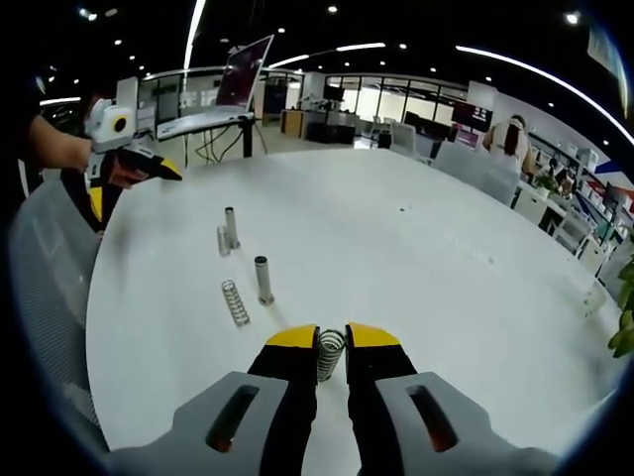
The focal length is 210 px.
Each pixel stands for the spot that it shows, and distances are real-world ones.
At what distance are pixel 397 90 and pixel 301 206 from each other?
20.250 feet

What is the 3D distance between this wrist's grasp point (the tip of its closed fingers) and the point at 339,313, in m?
0.079

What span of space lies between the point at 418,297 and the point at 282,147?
4.239 meters

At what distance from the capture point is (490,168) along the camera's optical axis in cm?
72.1

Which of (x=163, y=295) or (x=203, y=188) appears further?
(x=203, y=188)

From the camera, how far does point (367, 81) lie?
192.30 inches

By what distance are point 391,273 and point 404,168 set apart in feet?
2.077

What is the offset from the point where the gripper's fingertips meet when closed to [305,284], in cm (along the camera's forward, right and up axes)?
(10.5, -2.6, 0.6)

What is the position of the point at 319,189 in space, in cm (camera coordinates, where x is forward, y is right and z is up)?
(45.8, -1.3, 9.8)

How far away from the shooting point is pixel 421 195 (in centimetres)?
52.0

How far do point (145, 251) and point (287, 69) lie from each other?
681.5 cm

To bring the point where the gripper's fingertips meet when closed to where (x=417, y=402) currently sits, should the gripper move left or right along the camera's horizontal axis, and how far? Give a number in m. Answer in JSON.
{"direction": "right", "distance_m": 0.025}

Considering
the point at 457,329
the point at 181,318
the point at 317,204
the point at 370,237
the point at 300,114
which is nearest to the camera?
the point at 181,318

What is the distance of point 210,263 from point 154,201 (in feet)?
0.911

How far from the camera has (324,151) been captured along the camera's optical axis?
80.8cm

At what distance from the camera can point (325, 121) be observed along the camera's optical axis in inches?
182.90

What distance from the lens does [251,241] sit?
280 mm

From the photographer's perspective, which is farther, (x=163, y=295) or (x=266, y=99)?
(x=266, y=99)

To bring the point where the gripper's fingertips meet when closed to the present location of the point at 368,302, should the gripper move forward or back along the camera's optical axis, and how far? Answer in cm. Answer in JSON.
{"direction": "forward", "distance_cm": 9.1}

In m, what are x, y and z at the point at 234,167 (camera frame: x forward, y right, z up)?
(0.547, -0.264, 0.194)

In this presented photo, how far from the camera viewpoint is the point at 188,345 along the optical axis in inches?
5.57

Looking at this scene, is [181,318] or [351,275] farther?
[351,275]

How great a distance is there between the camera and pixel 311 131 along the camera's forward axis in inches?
184.88

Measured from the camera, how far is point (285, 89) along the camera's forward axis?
482.9 cm

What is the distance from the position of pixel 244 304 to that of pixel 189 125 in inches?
17.99

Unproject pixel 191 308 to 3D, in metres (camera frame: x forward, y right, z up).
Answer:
(0.175, -0.138, -0.077)

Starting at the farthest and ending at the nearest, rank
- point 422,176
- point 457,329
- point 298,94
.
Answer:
point 298,94
point 422,176
point 457,329
